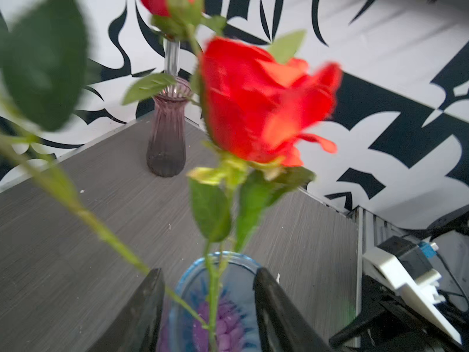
To make the vase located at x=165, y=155 bump the red rose located at x=267, y=100 by a sideways shove, should the shove go leftward or rightward, as the camera sees it?
(a) leftward
(b) rightward

(b)

Between the red rose located at x=267, y=100 and the vase, which would max() with key set to pixel x return, the vase or the red rose located at x=267, y=100?
(a) the vase
(b) the red rose

(b)

For an observer way out past the red rose located at x=267, y=100 and the vase, facing the camera, which would be the background object, the vase or the red rose located at x=267, y=100?
(a) the vase
(b) the red rose

(b)

After exchanging the positions of the red rose located at x=267, y=100 and the vase, would the camera see the vase as the more distant of the two?
(a) yes
(b) no

(b)

